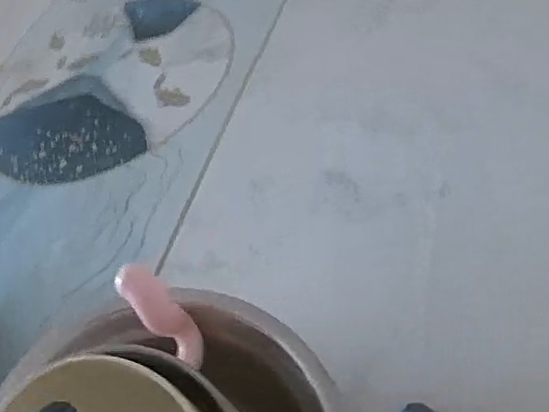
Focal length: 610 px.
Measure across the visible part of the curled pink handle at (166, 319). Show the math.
Real size ≈ 5.9 cm
Edge pixels: (124, 266), (201, 363)
Size in the image = √((201 - 124)² + (363 - 266)²) = 124 px
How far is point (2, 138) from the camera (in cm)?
51.0
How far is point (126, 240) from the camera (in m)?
0.406
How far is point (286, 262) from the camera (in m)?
0.362
